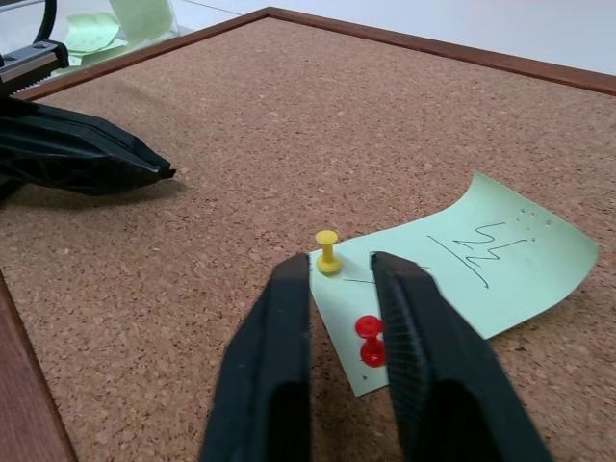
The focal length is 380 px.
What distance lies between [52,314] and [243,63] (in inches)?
8.03

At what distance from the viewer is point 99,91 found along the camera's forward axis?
0.819 ft

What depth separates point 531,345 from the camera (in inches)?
3.82

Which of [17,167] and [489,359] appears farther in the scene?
[17,167]

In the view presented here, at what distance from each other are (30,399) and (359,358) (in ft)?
0.29

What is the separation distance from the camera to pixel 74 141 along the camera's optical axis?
0.465 feet

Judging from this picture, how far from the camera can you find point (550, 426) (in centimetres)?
8.3

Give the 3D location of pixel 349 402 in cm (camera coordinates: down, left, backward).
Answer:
(4.2, -1.2, -9.1)

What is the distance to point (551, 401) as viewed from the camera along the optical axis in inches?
3.42

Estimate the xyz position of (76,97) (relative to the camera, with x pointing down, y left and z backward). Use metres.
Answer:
(-0.087, 0.148, -0.247)

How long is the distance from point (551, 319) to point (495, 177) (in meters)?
0.06

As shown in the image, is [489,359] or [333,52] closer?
[489,359]

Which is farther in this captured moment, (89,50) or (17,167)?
(89,50)

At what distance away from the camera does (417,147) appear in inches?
6.54

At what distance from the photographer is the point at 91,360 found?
0.348ft

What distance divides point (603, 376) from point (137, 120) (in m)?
0.23

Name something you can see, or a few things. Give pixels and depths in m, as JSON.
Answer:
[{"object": "green note", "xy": [482, 261], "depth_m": 0.117}, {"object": "yellow pushpin", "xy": [328, 252], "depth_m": 0.116}, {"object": "red pushpin", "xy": [369, 339], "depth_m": 0.099}]

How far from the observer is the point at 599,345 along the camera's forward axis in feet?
0.31
